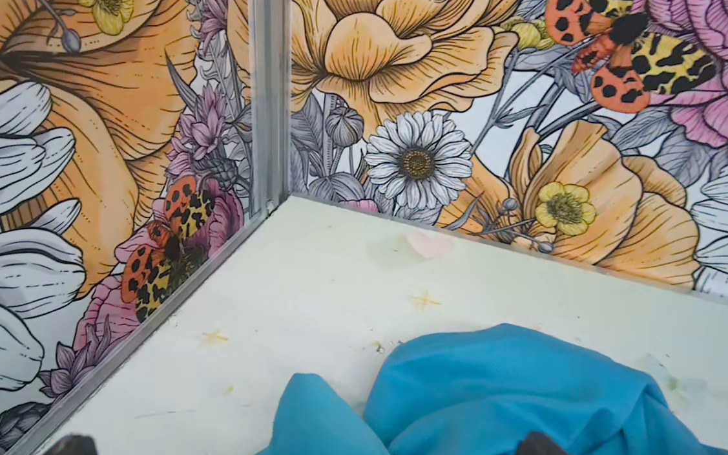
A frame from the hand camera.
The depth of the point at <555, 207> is 52.0 centimeters.
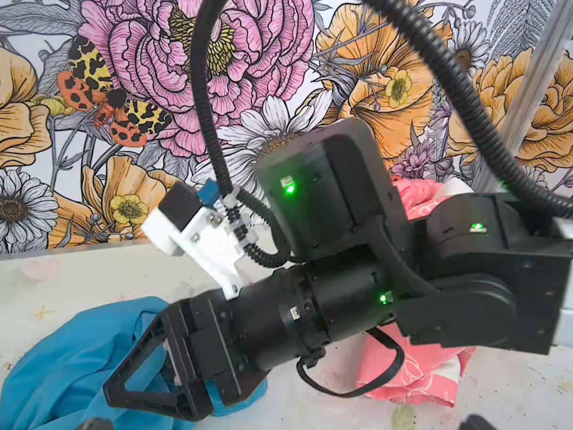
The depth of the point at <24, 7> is 44.9 centimeters.
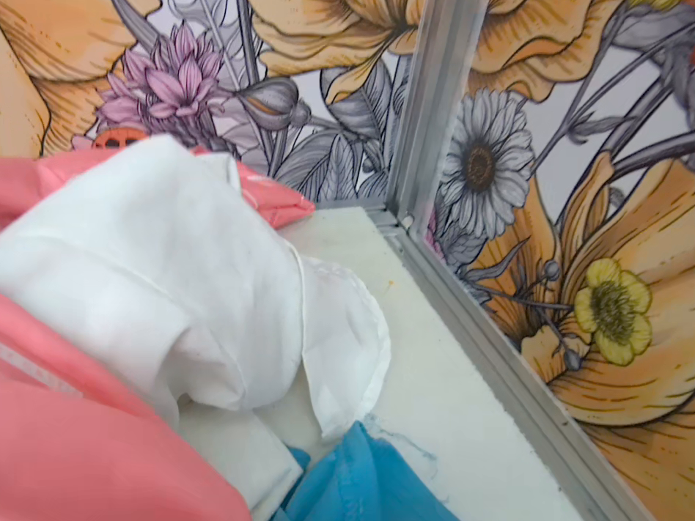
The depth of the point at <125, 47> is 38.7 centimeters.
